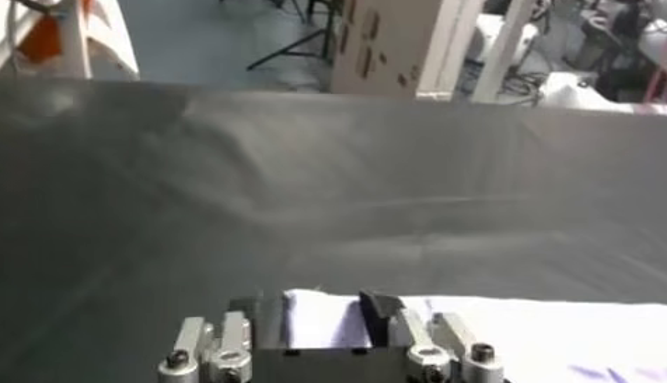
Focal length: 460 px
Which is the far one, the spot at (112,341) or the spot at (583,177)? The spot at (583,177)
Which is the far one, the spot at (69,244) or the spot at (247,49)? The spot at (247,49)
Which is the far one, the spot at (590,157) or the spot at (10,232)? The spot at (590,157)
